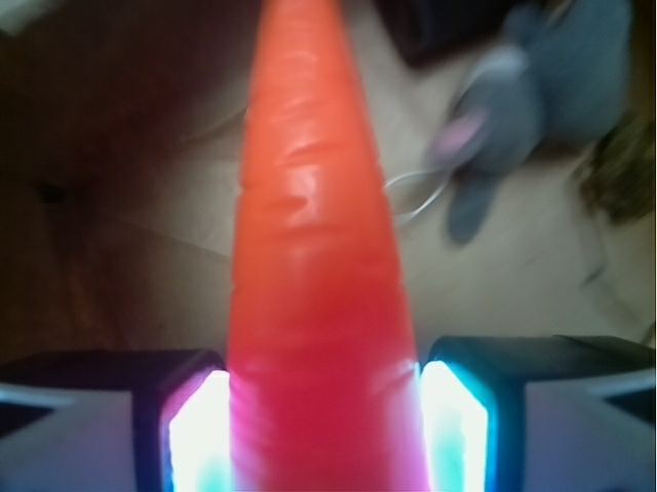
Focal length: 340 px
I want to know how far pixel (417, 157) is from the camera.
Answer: ~13.2 centimetres
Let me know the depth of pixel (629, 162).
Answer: ~11.6 centimetres
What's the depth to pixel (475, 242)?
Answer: ~13.3 centimetres
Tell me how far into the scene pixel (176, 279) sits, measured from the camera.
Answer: ~13.2 centimetres
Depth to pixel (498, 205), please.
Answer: ~13.3 centimetres
